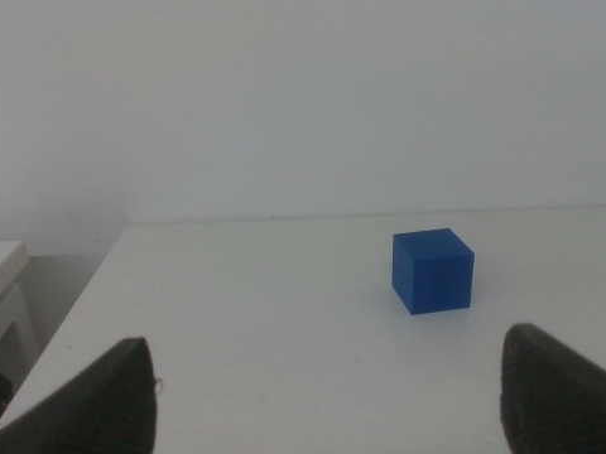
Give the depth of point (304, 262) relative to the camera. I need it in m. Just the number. 0.557
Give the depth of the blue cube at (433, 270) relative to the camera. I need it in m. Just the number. 0.447
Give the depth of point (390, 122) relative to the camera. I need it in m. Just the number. 0.605
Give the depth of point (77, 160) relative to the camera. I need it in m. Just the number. 0.623
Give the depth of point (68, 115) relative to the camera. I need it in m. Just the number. 0.602
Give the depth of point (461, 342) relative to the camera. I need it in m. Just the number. 0.430
